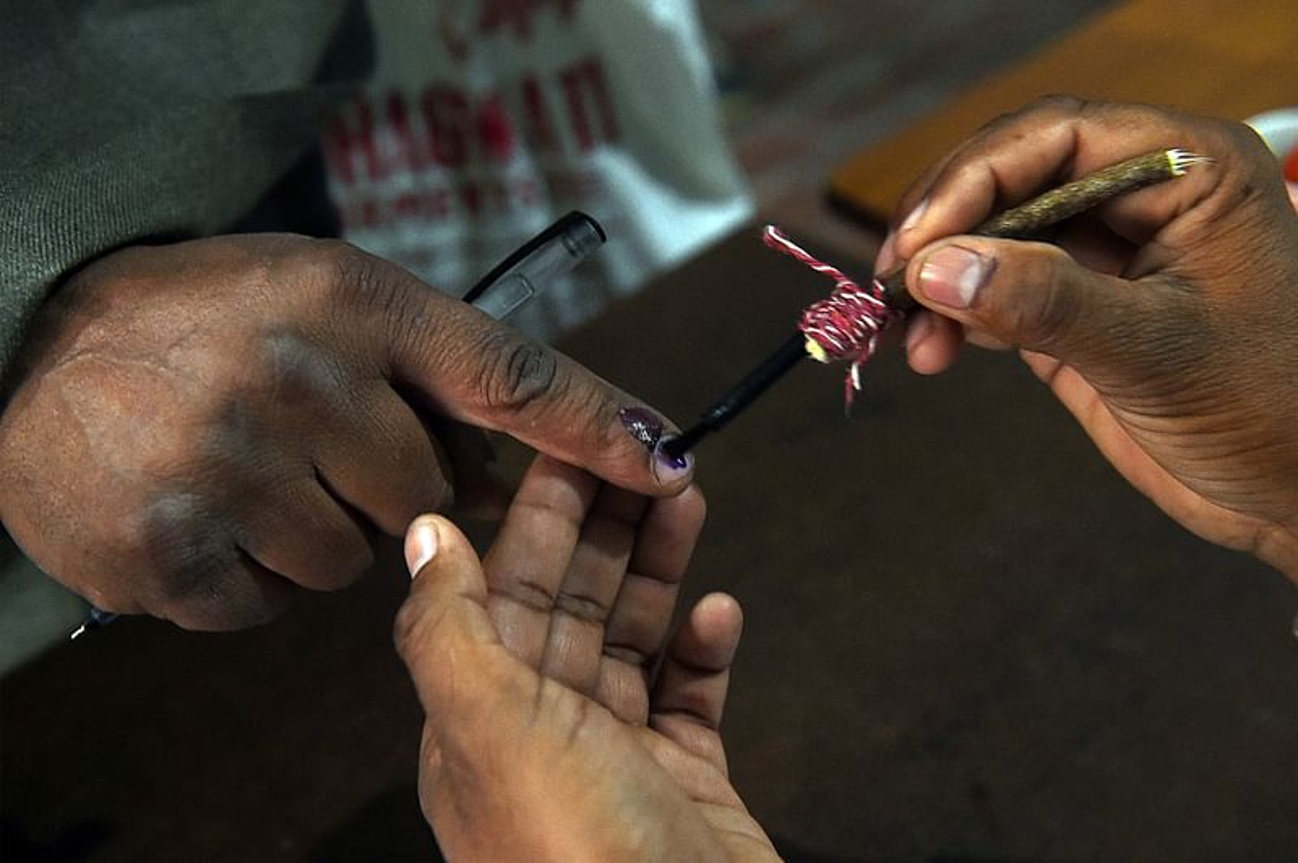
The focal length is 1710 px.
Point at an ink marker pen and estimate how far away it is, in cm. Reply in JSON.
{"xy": [503, 294], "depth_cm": 37.7}
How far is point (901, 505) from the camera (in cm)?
45.5
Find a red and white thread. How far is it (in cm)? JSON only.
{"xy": [839, 313], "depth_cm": 36.4}
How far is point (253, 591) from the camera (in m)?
0.37
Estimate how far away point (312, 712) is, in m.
0.43
